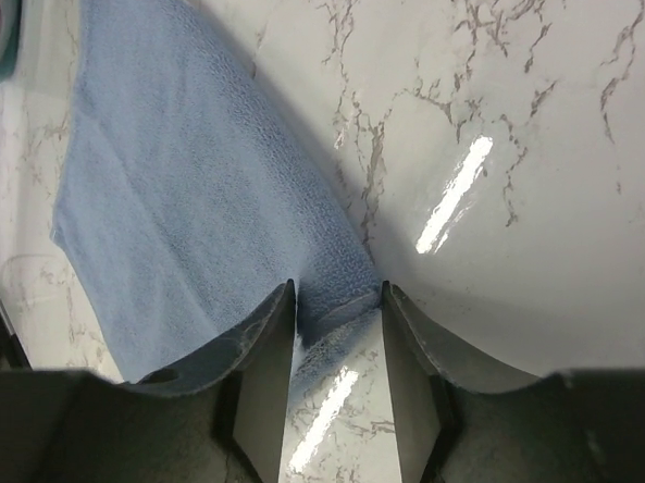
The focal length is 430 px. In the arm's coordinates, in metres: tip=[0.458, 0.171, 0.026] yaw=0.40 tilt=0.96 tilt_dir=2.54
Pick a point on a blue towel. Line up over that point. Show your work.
Blue towel: pixel (194, 206)
Going straight down, the gripper lands at: (343, 294)
Gap right in the image ≈ -0.101 m
Gap up in the image ≈ 0.031 m
Image right, in the arm's axes = (cos(yaw), sin(yaw)) = (cos(0.40), sin(0.40)) = (0.921, 0.389)
Image up, in the arm's axes = (-sin(yaw), cos(yaw)) = (-0.389, 0.921)
Move = gap right × image right + gap up × image up = -0.101 × (0.921, 0.389) + 0.031 × (-0.389, 0.921) = (-0.105, -0.011) m
Target = tip + move = (0.458, 0.171) + (-0.105, -0.011) = (0.353, 0.160) m
Distance to move = √((-0.105)² + (-0.011)²) = 0.106 m
Lined up before the move (within 0.02 m)? 0.106 ≥ 0.02, so no
